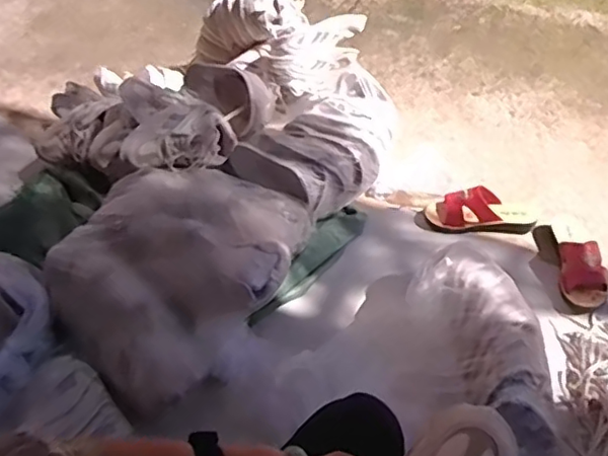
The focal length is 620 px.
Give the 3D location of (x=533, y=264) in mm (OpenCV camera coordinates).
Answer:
(470, 76, 1257)

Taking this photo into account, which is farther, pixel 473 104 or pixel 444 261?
pixel 473 104

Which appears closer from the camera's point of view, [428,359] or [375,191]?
[428,359]

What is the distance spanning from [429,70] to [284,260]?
3.019 ft

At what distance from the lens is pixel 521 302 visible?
3.263 feet

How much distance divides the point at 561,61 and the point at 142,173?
125.8cm

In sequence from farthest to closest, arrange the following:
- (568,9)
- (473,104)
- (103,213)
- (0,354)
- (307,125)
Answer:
(568,9), (473,104), (307,125), (103,213), (0,354)

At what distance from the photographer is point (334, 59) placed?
4.423ft

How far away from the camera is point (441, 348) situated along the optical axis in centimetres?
100.0

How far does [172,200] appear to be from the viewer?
113.0 centimetres

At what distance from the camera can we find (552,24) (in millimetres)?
1901

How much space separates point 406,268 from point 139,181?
55.7cm

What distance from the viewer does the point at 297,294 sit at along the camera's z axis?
3.952 ft

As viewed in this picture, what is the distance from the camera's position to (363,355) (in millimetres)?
1048

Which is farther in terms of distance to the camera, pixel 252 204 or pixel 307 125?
pixel 307 125

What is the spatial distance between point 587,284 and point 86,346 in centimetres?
91.4

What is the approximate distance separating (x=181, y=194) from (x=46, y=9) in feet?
4.483

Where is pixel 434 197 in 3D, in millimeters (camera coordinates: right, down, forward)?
(300, -71, 1419)

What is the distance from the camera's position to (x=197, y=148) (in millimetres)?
1220

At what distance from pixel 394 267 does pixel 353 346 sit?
258 mm

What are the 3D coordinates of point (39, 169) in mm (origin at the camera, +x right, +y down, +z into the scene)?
(-619, -136, 1457)

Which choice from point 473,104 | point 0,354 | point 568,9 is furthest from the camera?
point 568,9

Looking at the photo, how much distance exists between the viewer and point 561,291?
1.195m
